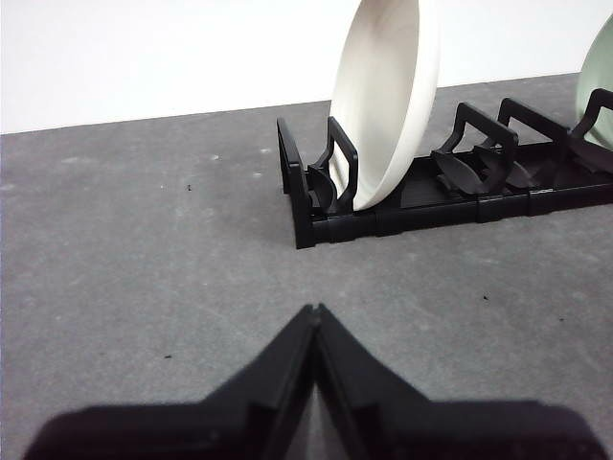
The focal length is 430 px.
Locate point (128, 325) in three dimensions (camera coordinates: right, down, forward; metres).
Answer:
(-0.128, 0.066, 0.303)

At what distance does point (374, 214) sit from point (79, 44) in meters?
0.535

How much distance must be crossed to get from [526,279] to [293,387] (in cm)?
28.7

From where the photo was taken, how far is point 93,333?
29.7 cm

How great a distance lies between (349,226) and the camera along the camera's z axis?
373mm

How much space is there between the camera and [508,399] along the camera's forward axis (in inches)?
9.47

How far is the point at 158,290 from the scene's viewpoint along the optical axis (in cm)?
33.3

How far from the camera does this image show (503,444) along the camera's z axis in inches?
2.01

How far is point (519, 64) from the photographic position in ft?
2.530

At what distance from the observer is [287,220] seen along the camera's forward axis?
0.412 meters

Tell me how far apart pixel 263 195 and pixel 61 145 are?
1.143 ft

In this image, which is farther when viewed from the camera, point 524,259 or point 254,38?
point 254,38

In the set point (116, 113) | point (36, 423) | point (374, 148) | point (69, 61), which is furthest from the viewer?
point (116, 113)

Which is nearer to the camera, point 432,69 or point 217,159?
point 432,69

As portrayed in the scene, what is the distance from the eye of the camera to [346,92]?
0.450 meters

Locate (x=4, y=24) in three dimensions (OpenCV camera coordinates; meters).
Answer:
(-0.433, -0.289, 0.604)

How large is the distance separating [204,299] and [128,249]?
0.106 metres
